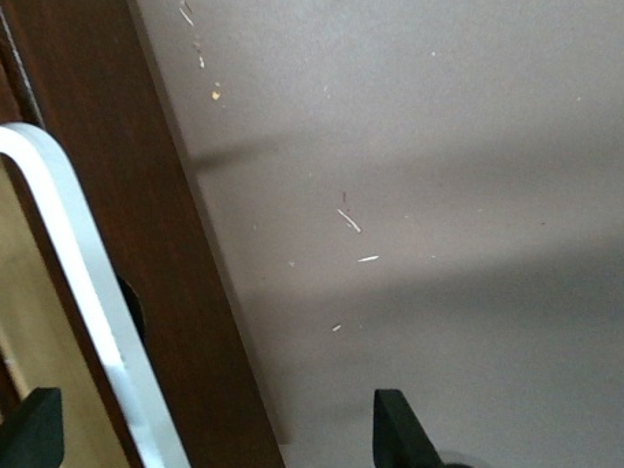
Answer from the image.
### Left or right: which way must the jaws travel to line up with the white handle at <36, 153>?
left

